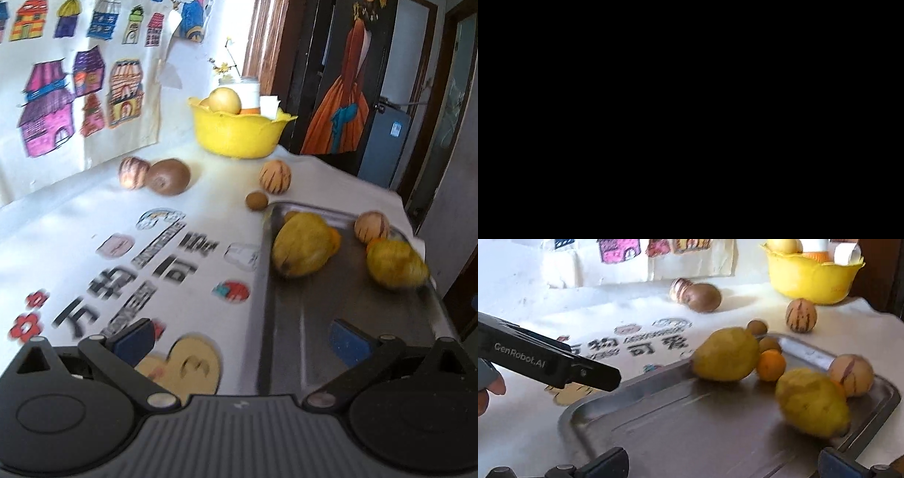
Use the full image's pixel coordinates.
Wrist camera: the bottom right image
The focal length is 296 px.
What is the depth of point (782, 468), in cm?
21.3
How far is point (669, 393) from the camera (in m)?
0.292
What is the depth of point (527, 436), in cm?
22.2
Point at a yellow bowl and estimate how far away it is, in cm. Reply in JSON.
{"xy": [811, 276], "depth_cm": 48.9}
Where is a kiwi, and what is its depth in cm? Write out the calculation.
Position in the image: (703, 297)
Opposite edges: (682, 297), (721, 297)
Apparent size = 721 - 682 = 39 px
True size ~ 6.4 cm
Distance = focal length * true size / apparent size = 296 * 6.4 / 39 = 48.6 cm
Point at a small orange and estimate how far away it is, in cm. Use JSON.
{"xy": [770, 364], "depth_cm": 29.9}
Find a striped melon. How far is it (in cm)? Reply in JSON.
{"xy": [852, 374], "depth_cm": 27.4}
